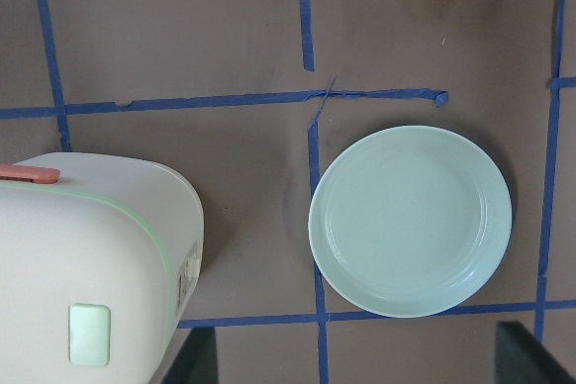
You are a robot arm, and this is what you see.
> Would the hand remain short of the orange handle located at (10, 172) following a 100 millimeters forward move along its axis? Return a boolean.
True
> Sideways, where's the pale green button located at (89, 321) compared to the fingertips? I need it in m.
Left by 0.16 meters
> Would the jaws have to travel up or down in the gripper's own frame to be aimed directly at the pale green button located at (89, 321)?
Down
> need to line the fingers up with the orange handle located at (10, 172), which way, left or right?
Left
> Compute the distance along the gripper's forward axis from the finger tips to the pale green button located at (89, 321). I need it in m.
0.13 meters
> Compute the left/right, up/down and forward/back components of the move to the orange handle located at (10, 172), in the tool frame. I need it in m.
Left by 0.23 meters / up by 0.04 meters / forward by 0.16 meters
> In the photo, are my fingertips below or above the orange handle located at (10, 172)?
Below
